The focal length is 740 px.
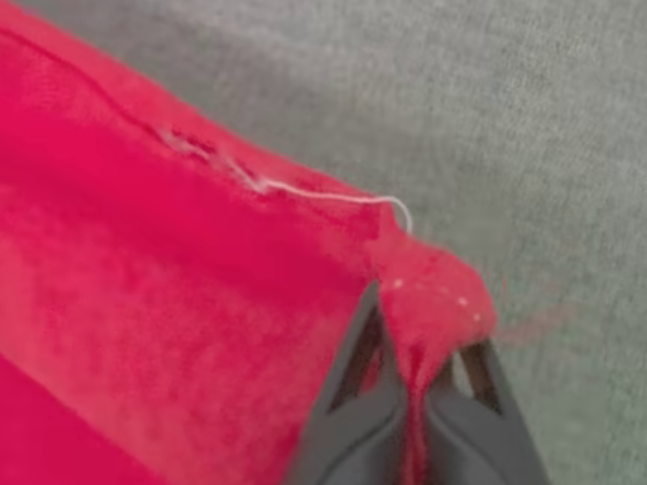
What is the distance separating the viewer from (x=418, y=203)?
171mm

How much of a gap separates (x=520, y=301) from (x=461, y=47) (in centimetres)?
6.3

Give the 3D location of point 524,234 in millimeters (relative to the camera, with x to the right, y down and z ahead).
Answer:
(47, -2, 168)

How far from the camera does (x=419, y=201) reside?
0.171 m

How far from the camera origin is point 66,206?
0.568ft

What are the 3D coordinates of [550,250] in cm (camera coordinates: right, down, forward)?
(5.3, 0.2, 16.7)

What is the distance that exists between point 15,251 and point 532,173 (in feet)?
0.387

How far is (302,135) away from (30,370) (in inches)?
3.06

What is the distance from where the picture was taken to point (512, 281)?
167mm

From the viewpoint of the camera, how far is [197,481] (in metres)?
0.162

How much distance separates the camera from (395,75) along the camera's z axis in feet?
0.575

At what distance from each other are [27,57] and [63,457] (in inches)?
3.33

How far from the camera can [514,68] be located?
174mm

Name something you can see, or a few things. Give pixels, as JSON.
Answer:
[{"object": "loose white thread", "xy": [332, 200]}]

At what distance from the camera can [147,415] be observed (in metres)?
0.164
